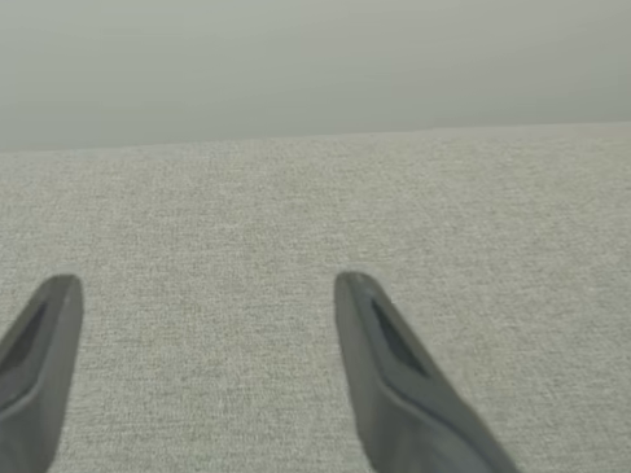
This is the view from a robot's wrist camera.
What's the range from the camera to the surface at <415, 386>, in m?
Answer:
0.085 metres
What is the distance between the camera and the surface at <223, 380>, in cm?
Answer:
22.6 centimetres
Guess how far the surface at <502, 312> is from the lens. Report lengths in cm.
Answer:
26.6 centimetres
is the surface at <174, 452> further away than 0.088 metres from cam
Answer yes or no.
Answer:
yes
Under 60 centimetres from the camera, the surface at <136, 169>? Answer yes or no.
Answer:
yes
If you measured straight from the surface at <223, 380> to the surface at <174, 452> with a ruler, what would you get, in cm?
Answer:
3.5 centimetres
